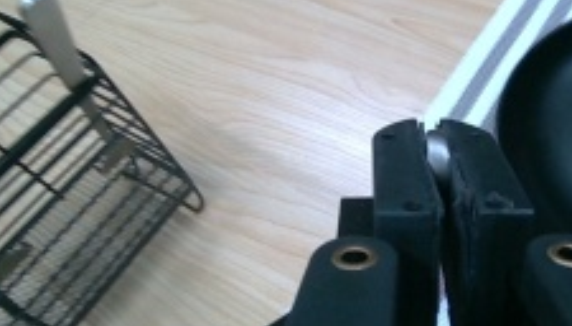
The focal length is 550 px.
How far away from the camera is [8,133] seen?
47.2 cm

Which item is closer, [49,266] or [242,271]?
[242,271]

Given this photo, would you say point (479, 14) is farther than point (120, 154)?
Yes

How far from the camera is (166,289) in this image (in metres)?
0.345

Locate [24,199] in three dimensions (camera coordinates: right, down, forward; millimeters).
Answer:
(-179, 24, 424)

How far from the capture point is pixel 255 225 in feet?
1.148

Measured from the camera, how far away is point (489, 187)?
78 mm

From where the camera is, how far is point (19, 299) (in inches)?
14.70

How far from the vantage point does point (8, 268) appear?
306 millimetres

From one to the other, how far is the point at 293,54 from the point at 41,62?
232mm

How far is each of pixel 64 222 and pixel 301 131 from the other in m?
0.166

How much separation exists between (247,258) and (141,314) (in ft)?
0.220

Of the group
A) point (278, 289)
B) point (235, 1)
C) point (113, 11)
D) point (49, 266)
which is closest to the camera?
point (278, 289)

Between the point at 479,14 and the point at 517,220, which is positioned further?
the point at 479,14

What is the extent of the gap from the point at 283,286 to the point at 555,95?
0.197 metres

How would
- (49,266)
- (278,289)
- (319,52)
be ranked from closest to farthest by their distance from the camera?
(278,289) → (49,266) → (319,52)

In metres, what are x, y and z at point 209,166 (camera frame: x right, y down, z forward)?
(-0.049, 0.002, 0.388)

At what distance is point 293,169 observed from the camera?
36.4 centimetres

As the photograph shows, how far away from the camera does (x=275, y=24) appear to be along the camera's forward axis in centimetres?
45.1

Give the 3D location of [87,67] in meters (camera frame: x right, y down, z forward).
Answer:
(-0.089, -0.044, 0.270)

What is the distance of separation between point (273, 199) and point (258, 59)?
129mm

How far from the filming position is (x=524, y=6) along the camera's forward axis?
0.379 m

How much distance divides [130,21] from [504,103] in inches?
13.51
